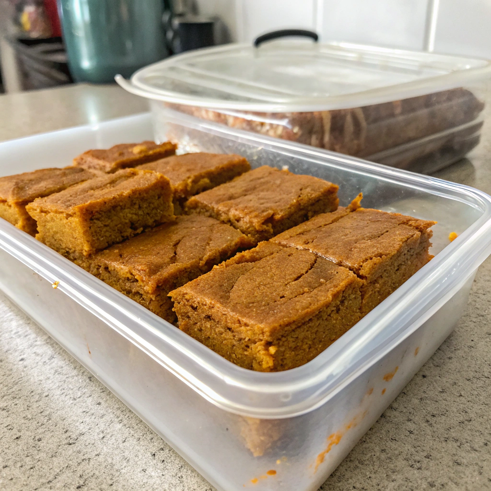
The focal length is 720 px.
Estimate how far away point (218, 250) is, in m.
0.301
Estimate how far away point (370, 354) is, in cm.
22.9
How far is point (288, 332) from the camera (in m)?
0.244
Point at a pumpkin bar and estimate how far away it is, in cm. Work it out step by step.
Position in the image: (269, 307)
Edges: (178, 314), (361, 298)
Size in the image = √((361 - 178)² + (314 - 298)²) = 184 px
Actual size ≈ 6.6 cm
Distance = focal length × actual size / size in the image = 720 × 6.6 / 184 = 25.8 cm
